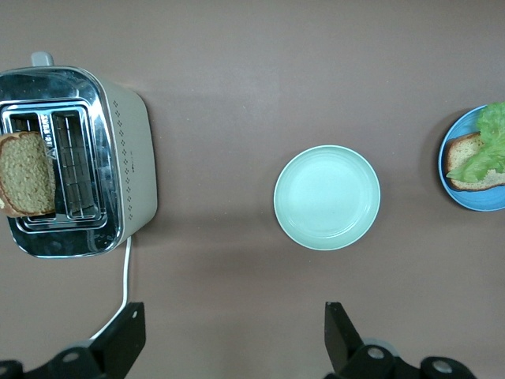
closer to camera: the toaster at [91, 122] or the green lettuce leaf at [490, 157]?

The toaster

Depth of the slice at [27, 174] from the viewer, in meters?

0.381 meters

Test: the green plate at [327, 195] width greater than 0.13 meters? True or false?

True

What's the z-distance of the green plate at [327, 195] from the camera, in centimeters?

58.2 centimeters

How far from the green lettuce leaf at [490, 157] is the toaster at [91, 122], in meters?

0.648 meters

